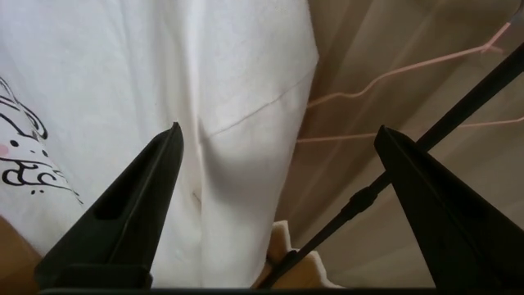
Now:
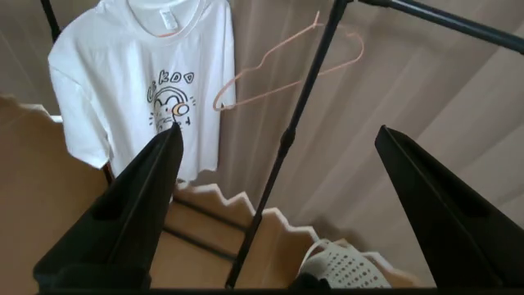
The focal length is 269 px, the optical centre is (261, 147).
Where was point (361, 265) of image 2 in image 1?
out of view
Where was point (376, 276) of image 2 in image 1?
out of view
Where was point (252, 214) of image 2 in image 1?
[287, 249]
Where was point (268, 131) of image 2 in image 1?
[338, 169]
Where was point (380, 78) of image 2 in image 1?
out of view
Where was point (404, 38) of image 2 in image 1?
out of view
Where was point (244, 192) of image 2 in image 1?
[288, 221]
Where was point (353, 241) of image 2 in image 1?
out of view
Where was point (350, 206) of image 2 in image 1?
out of view
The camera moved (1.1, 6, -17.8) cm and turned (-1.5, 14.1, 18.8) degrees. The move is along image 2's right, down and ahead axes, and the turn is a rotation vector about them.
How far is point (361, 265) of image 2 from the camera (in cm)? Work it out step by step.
Same point in image 1: out of view, so can't triangulate
Depth by eye ≈ 108.0 cm
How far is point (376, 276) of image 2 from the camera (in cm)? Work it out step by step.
Same point in image 1: out of view, so can't triangulate
Depth by eye ≈ 104.9 cm
